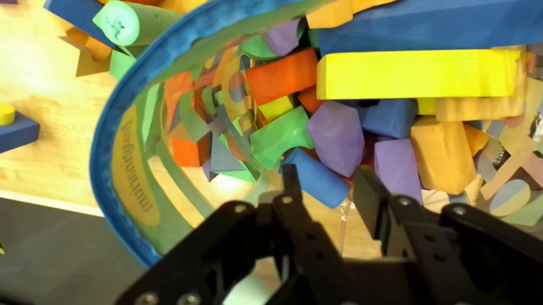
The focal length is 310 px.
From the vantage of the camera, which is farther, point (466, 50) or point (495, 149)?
point (495, 149)

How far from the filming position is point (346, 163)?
0.320 meters

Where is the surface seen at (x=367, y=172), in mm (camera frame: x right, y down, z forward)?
(49, 10, 161)

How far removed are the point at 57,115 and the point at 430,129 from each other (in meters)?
0.562

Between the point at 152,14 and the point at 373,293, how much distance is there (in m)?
0.306

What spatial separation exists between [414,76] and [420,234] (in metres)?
0.187

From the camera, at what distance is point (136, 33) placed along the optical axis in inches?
10.95

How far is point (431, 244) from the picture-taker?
0.093m

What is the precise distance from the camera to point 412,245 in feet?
0.307

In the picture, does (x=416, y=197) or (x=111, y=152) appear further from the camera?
(x=416, y=197)

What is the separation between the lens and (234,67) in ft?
1.059

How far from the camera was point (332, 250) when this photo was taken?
89mm

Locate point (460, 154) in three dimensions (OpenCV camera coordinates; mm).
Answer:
(190, 2, 315)

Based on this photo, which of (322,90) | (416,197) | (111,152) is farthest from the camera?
(416,197)

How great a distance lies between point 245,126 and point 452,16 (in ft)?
0.723

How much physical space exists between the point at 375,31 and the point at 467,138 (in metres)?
0.156

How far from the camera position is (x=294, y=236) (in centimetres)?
9.5

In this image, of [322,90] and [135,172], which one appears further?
[322,90]

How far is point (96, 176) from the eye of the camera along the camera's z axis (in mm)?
192

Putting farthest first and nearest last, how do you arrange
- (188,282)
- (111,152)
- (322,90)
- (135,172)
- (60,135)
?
1. (60,135)
2. (322,90)
3. (135,172)
4. (111,152)
5. (188,282)

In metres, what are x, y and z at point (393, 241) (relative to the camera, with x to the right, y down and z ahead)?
(0.047, 0.035, 0.122)

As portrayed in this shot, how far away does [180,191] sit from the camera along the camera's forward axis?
0.259 metres

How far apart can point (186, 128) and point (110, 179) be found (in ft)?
0.299
